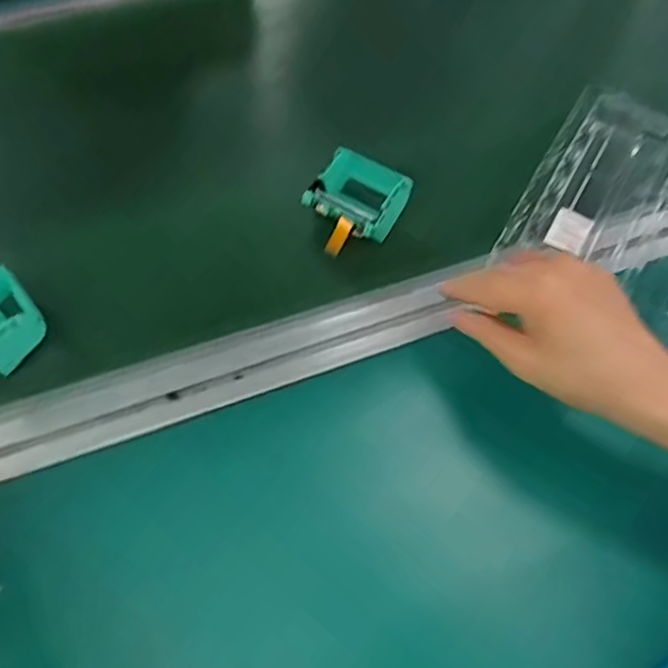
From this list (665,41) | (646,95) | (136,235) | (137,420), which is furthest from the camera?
(646,95)

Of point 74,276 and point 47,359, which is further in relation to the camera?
point 74,276

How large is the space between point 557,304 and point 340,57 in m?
0.52

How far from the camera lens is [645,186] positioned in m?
0.52

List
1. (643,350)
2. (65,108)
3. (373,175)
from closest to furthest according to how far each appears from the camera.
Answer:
(643,350), (373,175), (65,108)

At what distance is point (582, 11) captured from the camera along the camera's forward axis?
2.740 feet

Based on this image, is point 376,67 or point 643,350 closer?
point 643,350

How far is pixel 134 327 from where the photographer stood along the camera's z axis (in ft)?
2.44

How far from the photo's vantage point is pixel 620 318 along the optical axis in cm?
33.0

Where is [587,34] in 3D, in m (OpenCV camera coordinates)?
(0.365, -0.432, 0.866)

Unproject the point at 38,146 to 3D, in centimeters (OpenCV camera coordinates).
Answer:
(-32.7, -20.8, 66.4)

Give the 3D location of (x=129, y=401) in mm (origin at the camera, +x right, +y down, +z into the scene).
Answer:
(-154, 51, 453)

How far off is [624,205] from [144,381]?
1.402ft

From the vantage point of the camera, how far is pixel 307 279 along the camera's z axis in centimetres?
71.1

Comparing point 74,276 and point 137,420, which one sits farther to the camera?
point 74,276

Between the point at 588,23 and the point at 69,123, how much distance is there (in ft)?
2.32

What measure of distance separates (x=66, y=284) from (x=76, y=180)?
122 millimetres

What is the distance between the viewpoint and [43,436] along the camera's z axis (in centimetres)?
44.1

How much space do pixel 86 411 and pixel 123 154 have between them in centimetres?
35.0

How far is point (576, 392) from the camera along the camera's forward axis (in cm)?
34.5

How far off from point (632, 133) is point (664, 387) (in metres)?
0.31

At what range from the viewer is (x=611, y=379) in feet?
1.09

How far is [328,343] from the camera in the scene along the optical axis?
0.47 m
